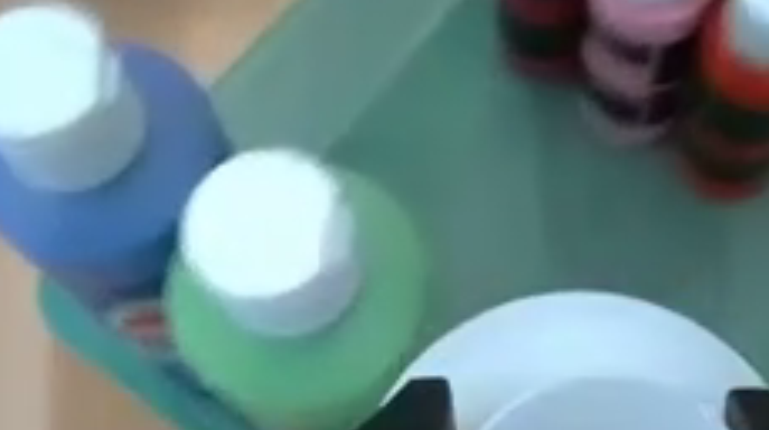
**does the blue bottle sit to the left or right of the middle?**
left

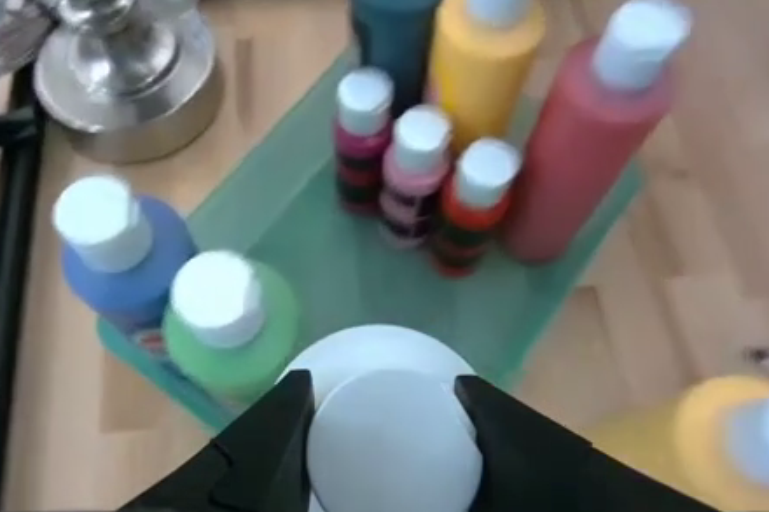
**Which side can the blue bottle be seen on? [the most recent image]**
left

